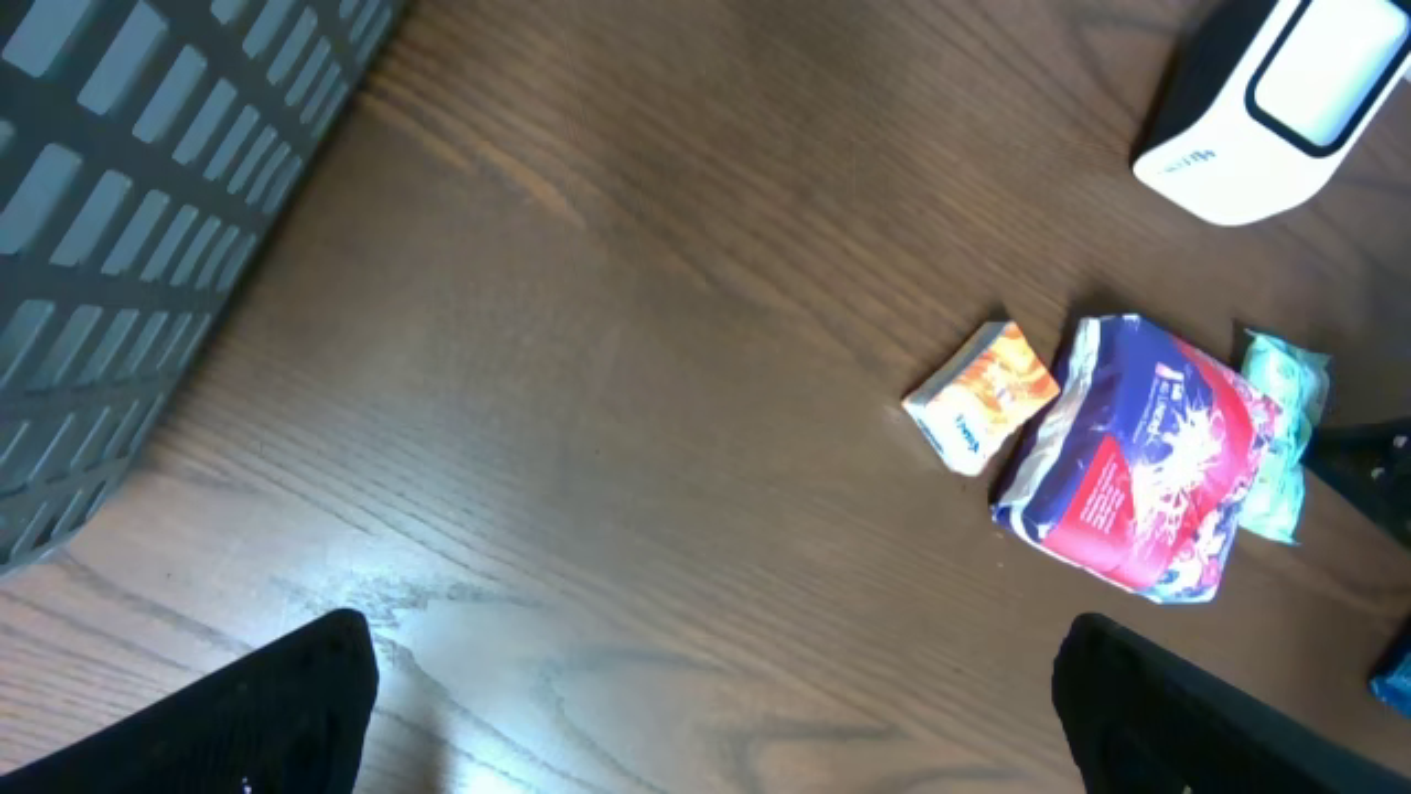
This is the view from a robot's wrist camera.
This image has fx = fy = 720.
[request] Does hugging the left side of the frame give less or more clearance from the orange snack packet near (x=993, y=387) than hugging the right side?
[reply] More
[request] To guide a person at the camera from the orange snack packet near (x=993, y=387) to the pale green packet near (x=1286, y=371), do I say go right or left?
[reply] Right
